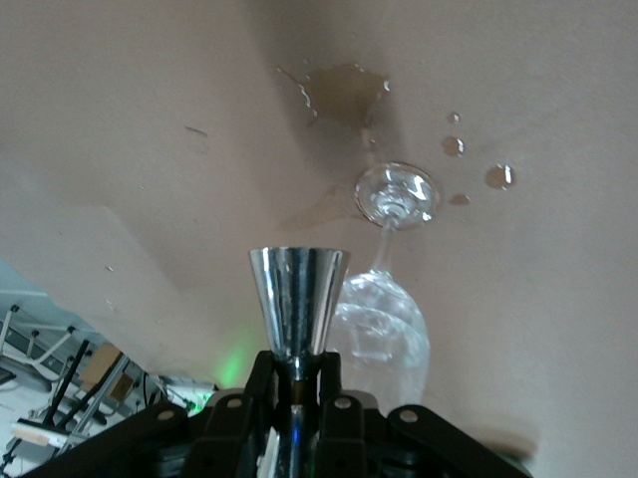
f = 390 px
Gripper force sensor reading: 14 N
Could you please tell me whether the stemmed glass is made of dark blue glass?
No, it's clear glass.

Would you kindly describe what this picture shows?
A black gripper holds a shiny metal jigger above a pale surface with a clear stemmed glass and some spilled liquid on it.

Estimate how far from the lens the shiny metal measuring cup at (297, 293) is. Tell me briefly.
Somewhere near 6 inches.

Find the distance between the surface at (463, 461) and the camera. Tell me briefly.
Maybe 4 inches.

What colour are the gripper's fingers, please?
Black.

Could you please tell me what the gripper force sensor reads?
The gripper force sensor reads 14 N.

